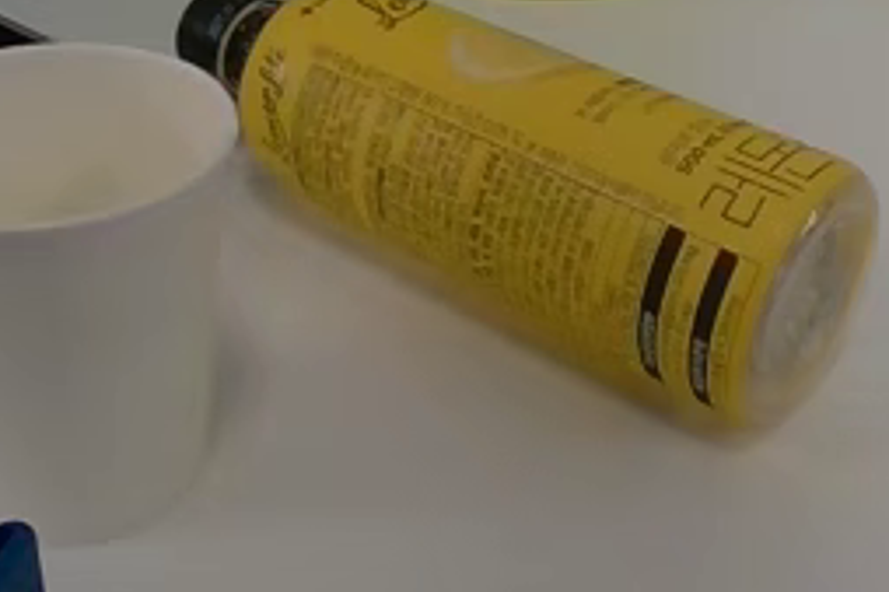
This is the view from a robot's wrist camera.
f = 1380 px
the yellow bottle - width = 6.4 centimetres
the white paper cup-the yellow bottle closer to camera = the white paper cup
